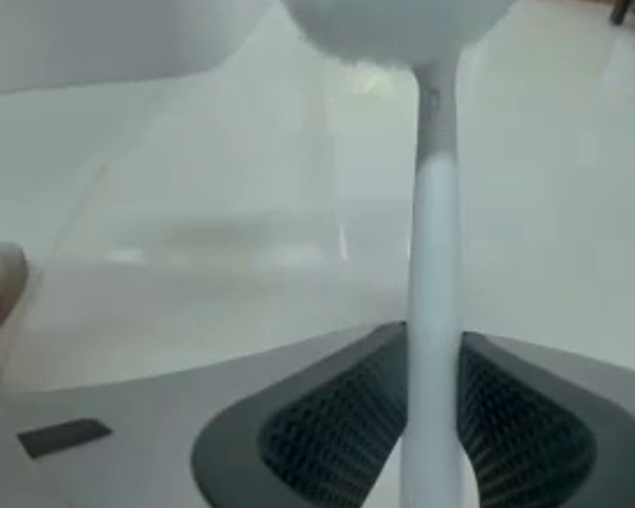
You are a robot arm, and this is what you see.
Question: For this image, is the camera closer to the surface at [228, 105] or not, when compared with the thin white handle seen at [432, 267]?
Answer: no

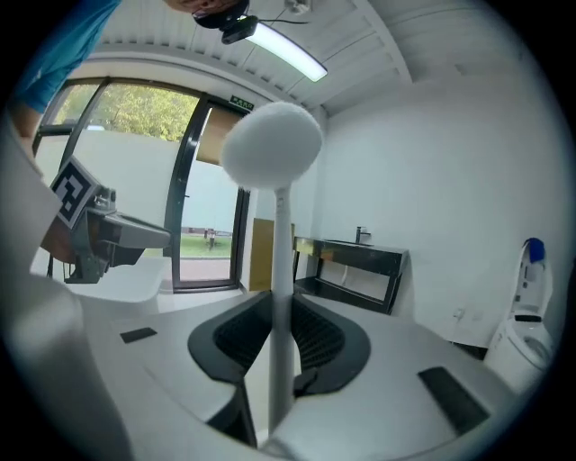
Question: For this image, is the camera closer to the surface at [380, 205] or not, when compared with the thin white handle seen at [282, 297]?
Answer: no

